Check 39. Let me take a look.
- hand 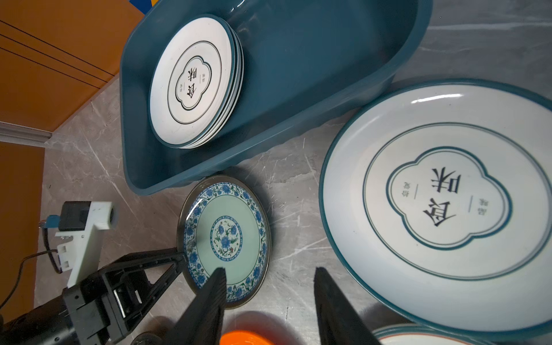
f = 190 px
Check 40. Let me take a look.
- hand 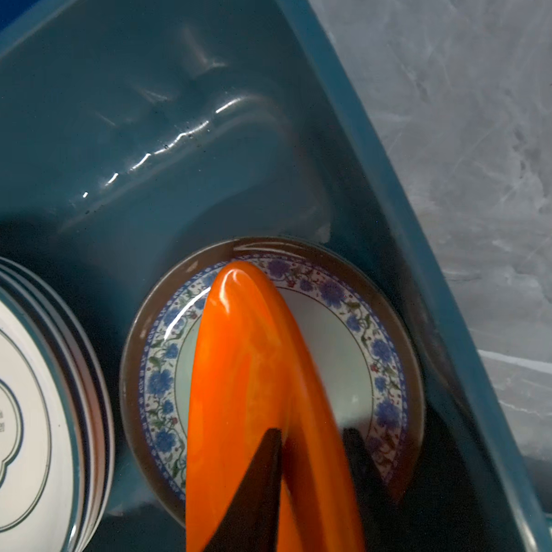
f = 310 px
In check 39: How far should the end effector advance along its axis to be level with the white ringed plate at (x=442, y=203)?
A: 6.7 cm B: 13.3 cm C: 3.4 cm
A: 6.7 cm
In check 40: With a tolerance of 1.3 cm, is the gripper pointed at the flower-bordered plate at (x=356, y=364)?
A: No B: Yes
A: No
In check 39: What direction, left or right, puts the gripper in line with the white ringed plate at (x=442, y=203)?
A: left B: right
B: right
